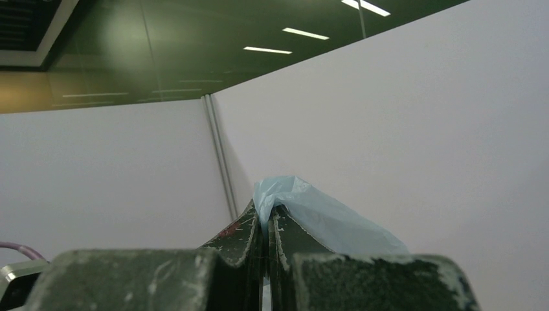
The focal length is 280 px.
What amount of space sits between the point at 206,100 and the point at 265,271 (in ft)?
3.138

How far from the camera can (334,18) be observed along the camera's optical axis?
1129 mm

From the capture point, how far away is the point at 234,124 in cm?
93.5

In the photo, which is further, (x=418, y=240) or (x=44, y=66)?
(x=44, y=66)

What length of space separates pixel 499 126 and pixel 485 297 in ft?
1.044

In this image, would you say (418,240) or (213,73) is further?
(213,73)

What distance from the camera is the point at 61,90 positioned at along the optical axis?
268.6cm

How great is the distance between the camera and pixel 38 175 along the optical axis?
67.9 cm

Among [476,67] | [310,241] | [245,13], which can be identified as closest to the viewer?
[310,241]

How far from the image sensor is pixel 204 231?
98.5 centimetres

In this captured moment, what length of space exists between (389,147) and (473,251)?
24.9cm

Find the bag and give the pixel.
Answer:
(324, 217)

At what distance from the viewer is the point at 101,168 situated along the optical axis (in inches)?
30.65

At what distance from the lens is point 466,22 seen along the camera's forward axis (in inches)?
18.72

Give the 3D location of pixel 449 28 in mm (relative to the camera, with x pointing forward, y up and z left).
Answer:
(493, 229, -312)

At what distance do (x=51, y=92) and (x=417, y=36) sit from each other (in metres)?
3.278

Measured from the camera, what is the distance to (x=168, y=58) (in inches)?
71.69

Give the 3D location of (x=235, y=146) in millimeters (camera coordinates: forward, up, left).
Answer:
(945, 38, 130)
